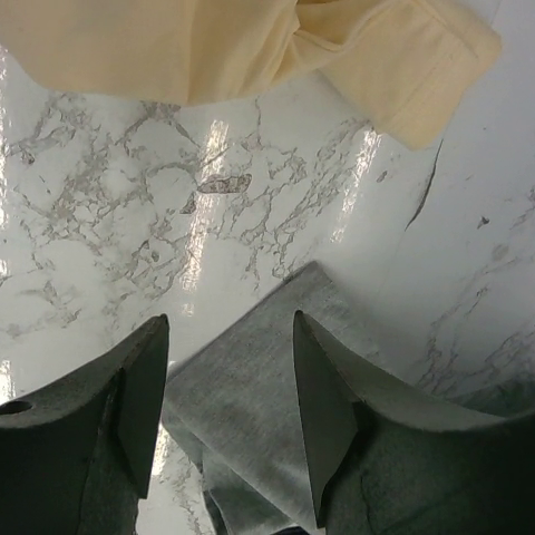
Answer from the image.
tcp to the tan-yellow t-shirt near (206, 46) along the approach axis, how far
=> 7.9 centimeters
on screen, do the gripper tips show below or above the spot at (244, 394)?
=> above
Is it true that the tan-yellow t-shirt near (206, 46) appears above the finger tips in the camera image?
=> yes
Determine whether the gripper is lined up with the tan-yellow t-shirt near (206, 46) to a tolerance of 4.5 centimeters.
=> no
